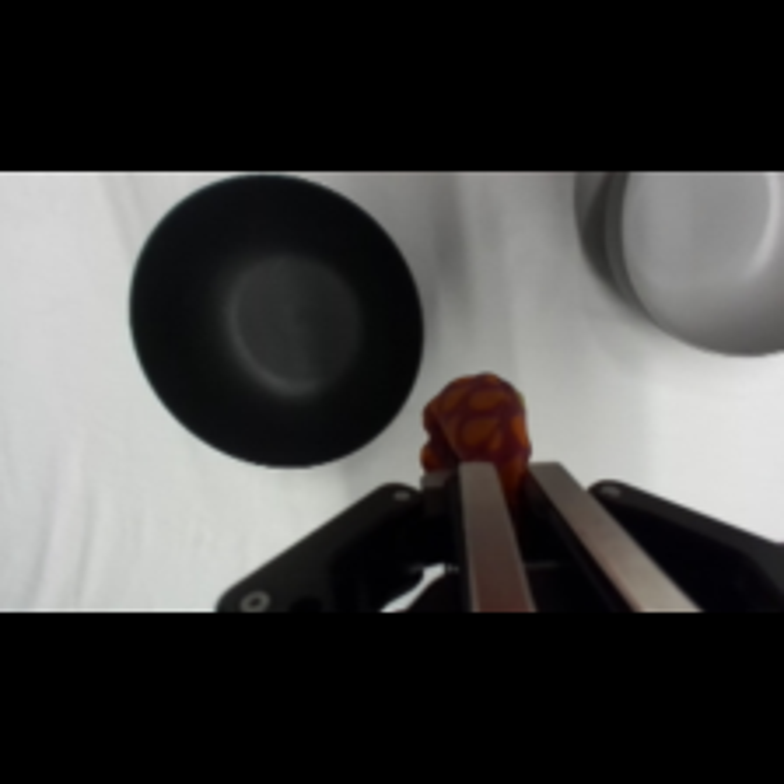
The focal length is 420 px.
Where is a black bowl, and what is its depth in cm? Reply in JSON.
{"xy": [274, 320], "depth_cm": 31.1}
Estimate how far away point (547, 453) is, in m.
0.346
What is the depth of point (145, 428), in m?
0.333
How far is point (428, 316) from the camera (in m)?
0.315
